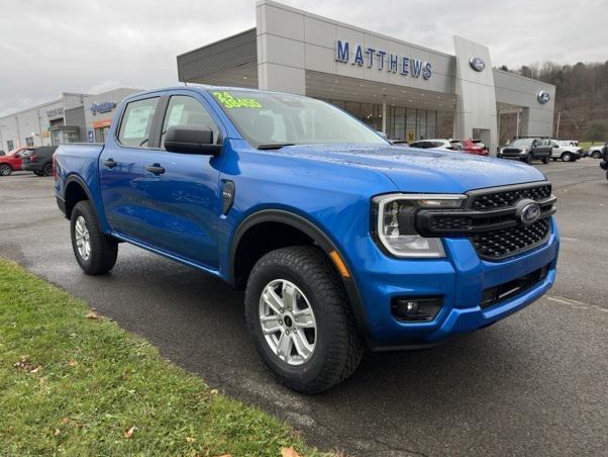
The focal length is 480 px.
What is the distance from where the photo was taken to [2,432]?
232 centimetres

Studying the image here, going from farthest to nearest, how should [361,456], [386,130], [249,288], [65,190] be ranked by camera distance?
[386,130] → [65,190] → [249,288] → [361,456]

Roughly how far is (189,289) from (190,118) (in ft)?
6.00

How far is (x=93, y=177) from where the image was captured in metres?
4.83

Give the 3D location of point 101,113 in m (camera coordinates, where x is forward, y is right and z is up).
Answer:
(39.53, -16.76, 9.48)

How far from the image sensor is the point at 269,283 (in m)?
2.88

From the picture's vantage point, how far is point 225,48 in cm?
2325

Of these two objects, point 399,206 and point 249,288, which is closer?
point 399,206

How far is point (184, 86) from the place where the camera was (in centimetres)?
407

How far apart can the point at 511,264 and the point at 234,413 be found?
1679mm

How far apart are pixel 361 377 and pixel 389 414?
1.38 feet

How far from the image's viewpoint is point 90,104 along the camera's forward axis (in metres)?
41.6

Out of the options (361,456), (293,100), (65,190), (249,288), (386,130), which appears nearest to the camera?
(361,456)

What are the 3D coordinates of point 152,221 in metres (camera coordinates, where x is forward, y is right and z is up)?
(3.99, -1.27, 0.05)

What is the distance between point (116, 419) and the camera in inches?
95.6

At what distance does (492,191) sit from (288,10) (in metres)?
20.6

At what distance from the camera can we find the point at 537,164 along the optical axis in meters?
33.1

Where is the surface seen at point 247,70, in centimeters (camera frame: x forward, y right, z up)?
(2452, -287, 808)

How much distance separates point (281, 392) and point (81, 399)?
111 cm

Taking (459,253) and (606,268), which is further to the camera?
(606,268)

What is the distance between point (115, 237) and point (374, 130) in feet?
8.97

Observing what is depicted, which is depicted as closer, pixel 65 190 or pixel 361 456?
pixel 361 456

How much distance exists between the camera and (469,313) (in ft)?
7.87
